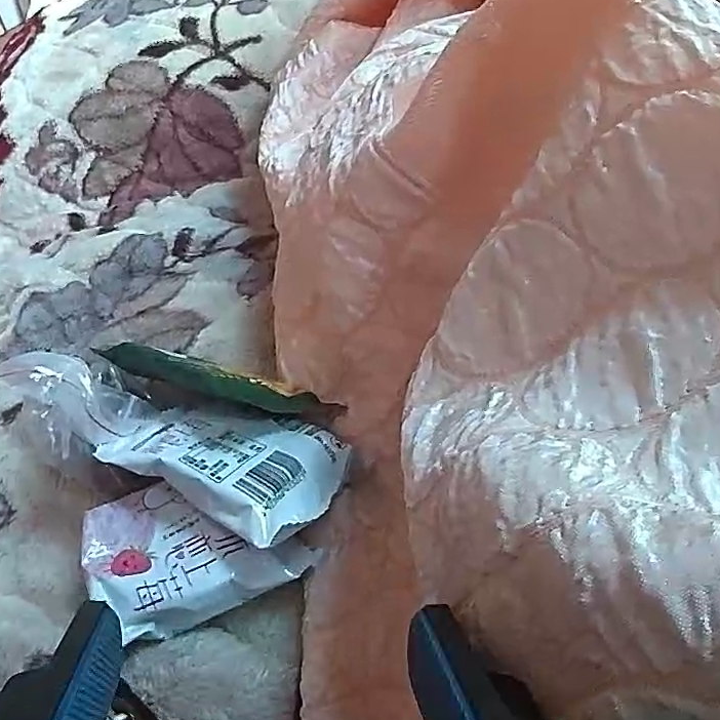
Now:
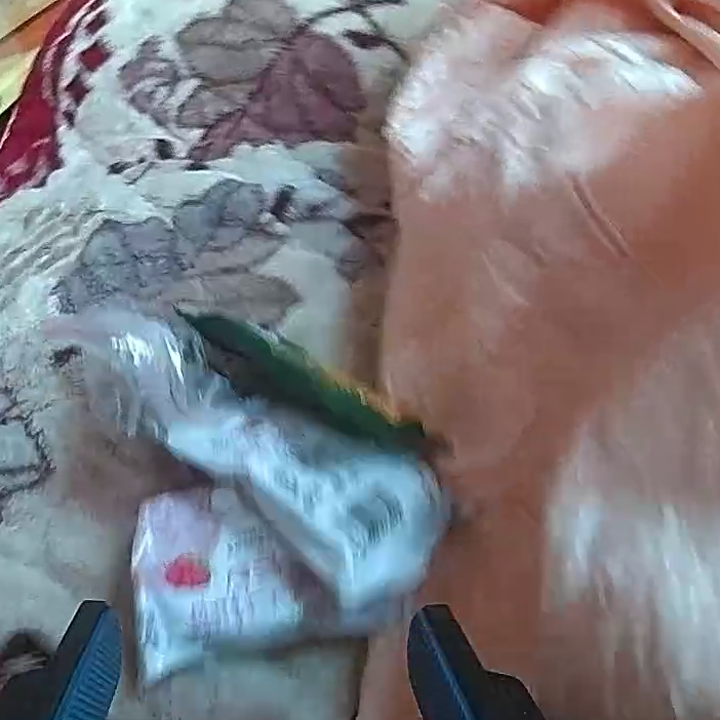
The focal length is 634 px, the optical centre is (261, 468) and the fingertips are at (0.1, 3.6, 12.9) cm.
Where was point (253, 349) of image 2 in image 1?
[164, 368]
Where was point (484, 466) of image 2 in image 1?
[375, 420]
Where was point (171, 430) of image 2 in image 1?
[98, 445]
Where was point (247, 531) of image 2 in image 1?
[179, 520]
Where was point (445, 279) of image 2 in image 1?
[309, 268]
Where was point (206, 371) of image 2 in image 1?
[124, 394]
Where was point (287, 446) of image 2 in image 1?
[197, 438]
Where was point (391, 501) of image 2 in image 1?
[291, 463]
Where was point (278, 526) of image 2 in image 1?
[200, 506]
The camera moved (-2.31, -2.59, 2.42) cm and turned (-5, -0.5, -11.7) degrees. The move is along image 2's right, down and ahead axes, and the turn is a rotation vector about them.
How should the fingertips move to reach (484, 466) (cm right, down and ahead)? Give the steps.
Match in image 1: (375, 420)
Lens distortion: too large to triangulate
Estimated depth ≈ 18.3 cm
Right of the camera ≈ 6.7 cm
Down from the camera ≈ -0.1 cm
Offset = (right, down, depth) − fingertips = (6.7, -0.1, 18.3) − (0.1, 3.6, 12.9) = (6.6, -3.7, 5.4) cm
Between the fingers? no
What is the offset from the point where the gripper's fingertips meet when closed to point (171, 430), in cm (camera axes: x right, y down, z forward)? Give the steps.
Match in image 1: (98, 445)
Lens distortion: small
With the camera's turn undone = (98, 445) rotated by (5, 0.5, 11.7) degrees = (116, 357)
Parallax in y = 357 − 430 = -73 px
Pixels from centre = 357 − 468 = -111 px
Depth = (focal length × move down − pixels from centre × move ahead) ÷ parallax = (634 × (-2.59) − (-111) × 2.42) ÷ (-73) = (-1642.06 − (-268.62)) ÷ (-73) = -1373.44 ÷ (-73) = 18.8 cm
Right of the camera = (x − centre x) × depth ÷ focal length = (171 − 261) × 18.8 ÷ 634 = -2.7 cm
Down from the camera = (y − centre y) × depth ÷ focal length = (430 − 468) × 18.8 ÷ 634 = -1.1 cm
Offset = (right, down, depth) − fingertips = (-2.7, -1.1, 18.8) − (0.1, 3.6, 12.9) = (-2.8, -4.7, 5.9) cm
Between the fingers? no
